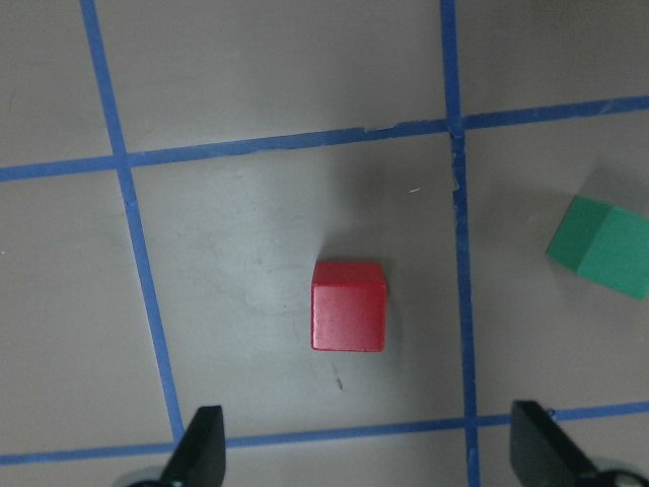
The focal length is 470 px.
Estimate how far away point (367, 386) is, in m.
0.377
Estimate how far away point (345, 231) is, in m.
0.346
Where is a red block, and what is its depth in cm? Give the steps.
Position in the image: (348, 289)
Edges: (311, 306), (385, 306)
Span in pixels = 385 - 311 = 74 px
True span: about 4.8 cm
Depth = focal length * true span / span in pixels = 470 * 4.8 / 74 = 30.5 cm
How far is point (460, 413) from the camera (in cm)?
38.1
